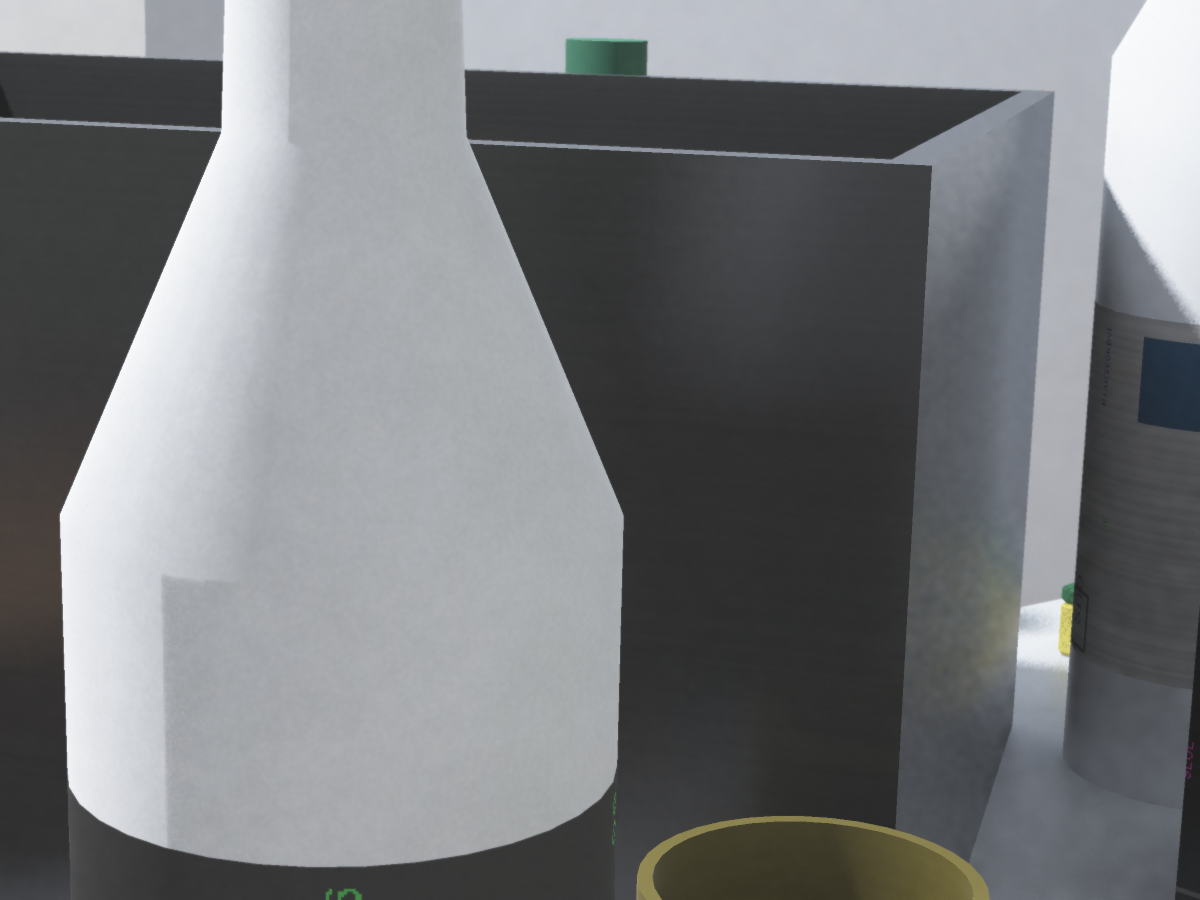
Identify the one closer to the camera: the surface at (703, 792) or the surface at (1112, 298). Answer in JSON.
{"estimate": "surface at (703, 792)"}
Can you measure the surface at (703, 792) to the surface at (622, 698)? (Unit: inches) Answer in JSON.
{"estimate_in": 1.1}
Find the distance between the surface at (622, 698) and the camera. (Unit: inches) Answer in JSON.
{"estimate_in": 19.4}
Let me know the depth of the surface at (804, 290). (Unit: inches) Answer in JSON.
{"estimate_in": 18.2}
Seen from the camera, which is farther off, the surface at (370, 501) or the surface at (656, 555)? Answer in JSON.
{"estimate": "surface at (656, 555)"}
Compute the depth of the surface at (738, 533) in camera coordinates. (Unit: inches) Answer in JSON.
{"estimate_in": 18.8}
